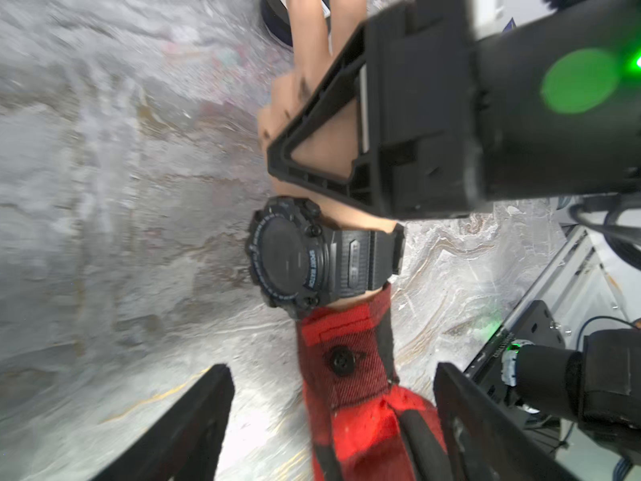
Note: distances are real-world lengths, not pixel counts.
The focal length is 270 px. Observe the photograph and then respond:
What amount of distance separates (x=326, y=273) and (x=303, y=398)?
0.445 ft

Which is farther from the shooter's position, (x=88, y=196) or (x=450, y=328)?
(x=450, y=328)

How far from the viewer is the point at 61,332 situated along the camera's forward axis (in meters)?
0.176

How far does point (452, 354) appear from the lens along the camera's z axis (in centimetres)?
28.6

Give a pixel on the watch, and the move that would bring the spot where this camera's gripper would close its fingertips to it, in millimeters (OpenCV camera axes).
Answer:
[289,257], offset (-21, -38, 48)

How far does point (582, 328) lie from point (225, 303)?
494 millimetres

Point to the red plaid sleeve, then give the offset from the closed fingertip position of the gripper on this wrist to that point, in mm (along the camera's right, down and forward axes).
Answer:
(355,415), offset (13, 36, 41)

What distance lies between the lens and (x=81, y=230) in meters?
0.188

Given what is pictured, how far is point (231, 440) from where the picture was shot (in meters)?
0.199

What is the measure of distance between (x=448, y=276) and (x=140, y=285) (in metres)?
0.293

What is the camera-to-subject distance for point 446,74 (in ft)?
0.276

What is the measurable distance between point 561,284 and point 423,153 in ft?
1.451

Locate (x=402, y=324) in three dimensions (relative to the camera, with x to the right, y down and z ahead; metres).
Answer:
(0.082, 0.078, 0.268)

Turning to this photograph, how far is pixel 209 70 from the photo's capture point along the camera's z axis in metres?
0.240

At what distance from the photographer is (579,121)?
0.236 feet

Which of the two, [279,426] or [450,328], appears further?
[450,328]

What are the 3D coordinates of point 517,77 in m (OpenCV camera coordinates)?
(0.062, -0.048, 0.079)

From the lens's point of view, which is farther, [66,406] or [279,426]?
[279,426]

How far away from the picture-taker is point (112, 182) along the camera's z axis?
7.82 inches

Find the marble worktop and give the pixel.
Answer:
(81, 209)
